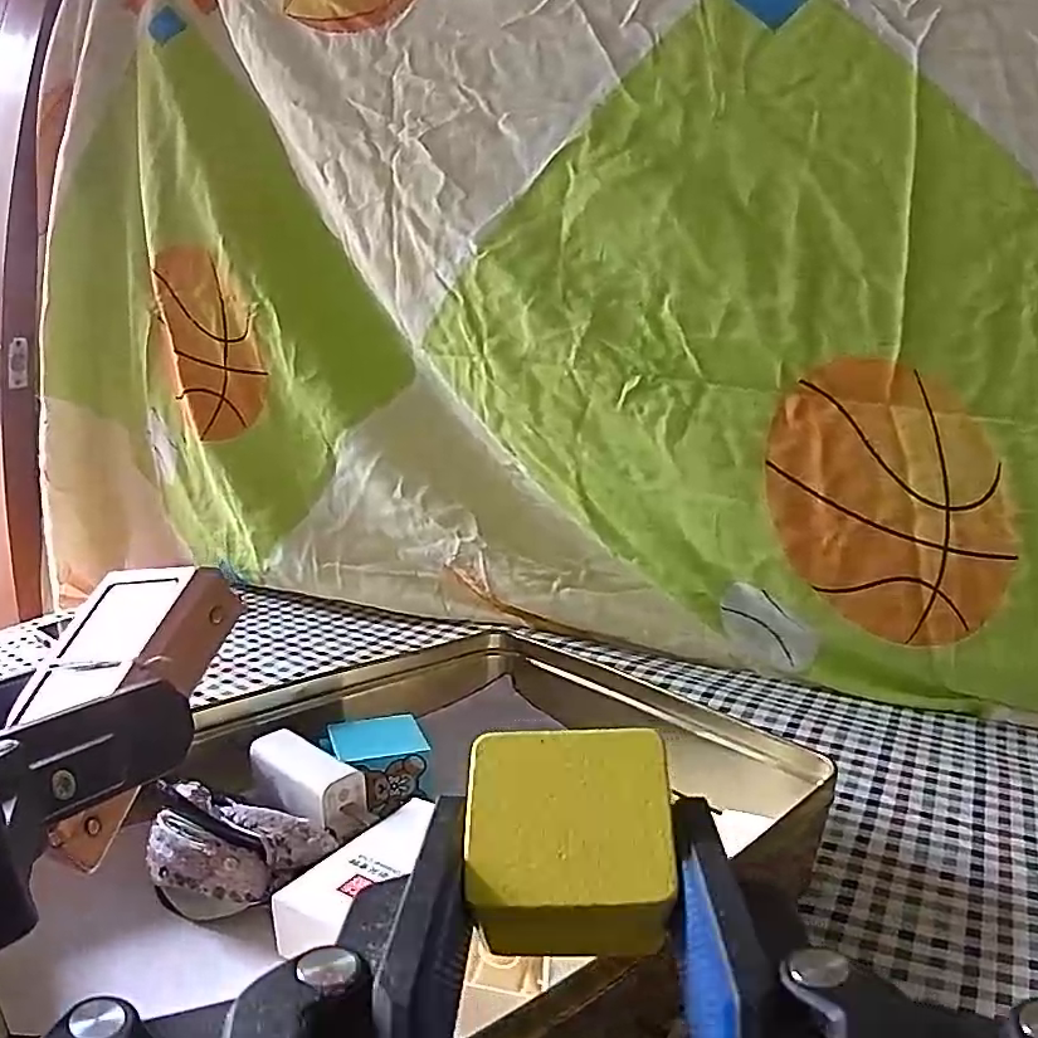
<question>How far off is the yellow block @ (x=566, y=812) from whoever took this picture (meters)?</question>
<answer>Estimated at 0.106 meters.</answer>
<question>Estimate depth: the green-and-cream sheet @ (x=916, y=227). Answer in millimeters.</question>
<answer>About 353 millimeters.</answer>
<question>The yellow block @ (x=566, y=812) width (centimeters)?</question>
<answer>I'd estimate 2.8 centimeters.</answer>
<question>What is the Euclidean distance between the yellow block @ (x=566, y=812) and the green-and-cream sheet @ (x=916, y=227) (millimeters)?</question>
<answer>About 395 millimeters, straight-line.</answer>
